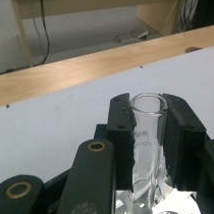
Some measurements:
Of the surface at [72, 30] and the surface at [145, 171], the one farther from the camera is the surface at [72, 30].
Relative to the camera, the surface at [106, 159] sits at a depth of 67 millimetres.
The direct distance between the surface at [134, 89] and the surface at [130, 7] works out to 2413 millimetres.
